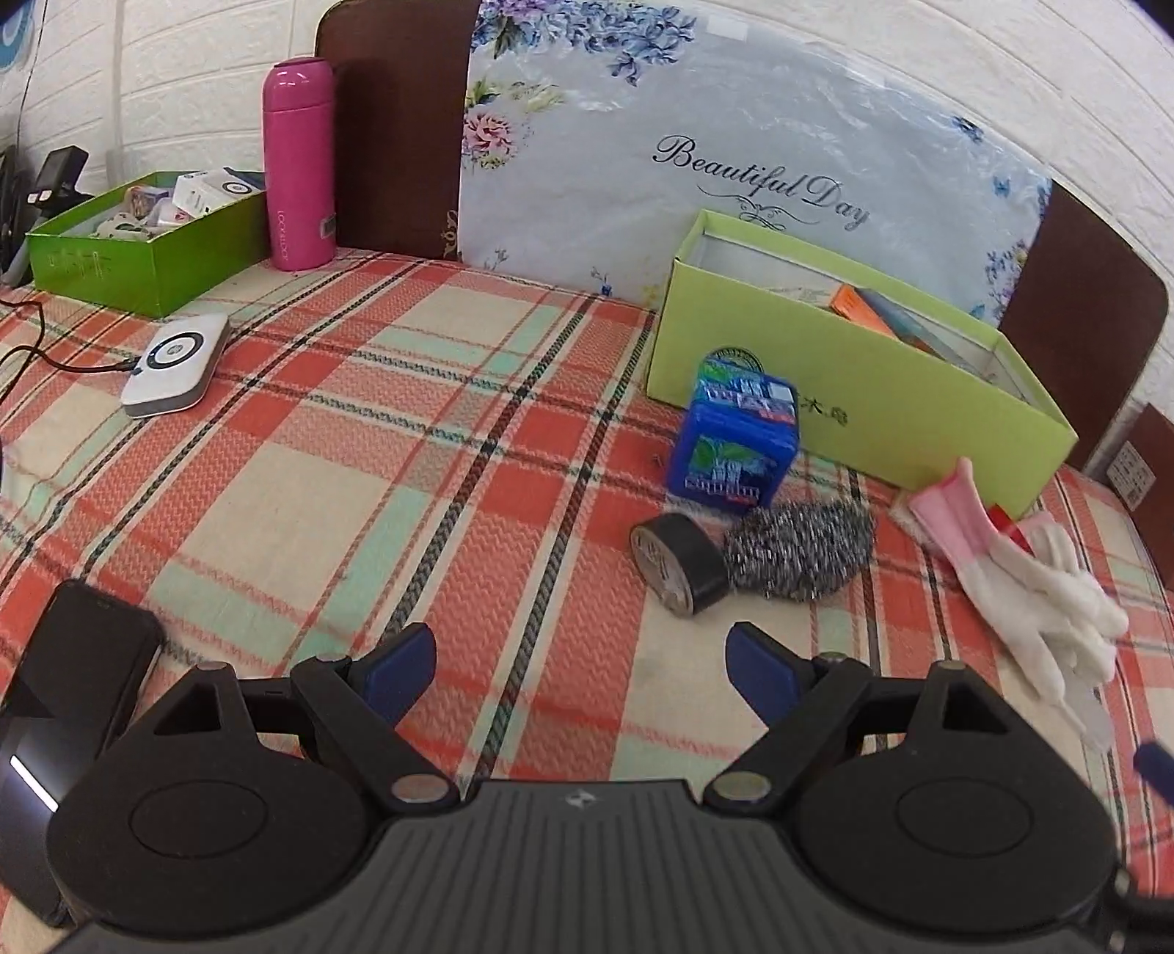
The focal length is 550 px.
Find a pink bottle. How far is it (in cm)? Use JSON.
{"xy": [296, 166], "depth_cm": 34.8}
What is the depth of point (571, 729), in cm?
18.1
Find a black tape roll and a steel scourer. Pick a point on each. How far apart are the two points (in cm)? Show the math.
Black tape roll: pixel (678, 561), depth ≈ 20.9 cm
Steel scourer: pixel (799, 547), depth ≈ 21.8 cm
Offset in the image plane ≈ 5.5 cm
Depth offset = 21.8 - 20.9 = 0.9 cm
Straight-line distance = √(offset in the image plane² + depth offset²) = √(5.5² + 0.9²) = 5.6 cm
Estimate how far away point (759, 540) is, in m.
0.22
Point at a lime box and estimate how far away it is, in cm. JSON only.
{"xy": [843, 400], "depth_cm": 27.9}
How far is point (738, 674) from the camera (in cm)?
12.9
